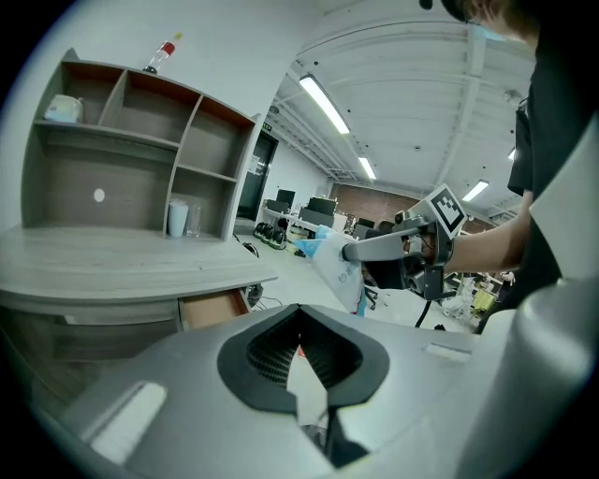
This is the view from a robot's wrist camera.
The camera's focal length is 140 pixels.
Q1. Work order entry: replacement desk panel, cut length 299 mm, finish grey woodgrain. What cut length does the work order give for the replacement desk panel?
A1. 299 mm

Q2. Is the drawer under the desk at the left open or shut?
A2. The drawer with the light brown interior is open.

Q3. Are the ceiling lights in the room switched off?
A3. No, the ceiling lights are on.

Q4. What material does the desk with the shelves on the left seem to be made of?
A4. Wood

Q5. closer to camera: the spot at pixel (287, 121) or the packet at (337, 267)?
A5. packet at (337, 267)

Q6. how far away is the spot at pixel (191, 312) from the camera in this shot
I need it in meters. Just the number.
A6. 0.32

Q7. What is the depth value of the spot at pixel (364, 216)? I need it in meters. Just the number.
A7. 4.86

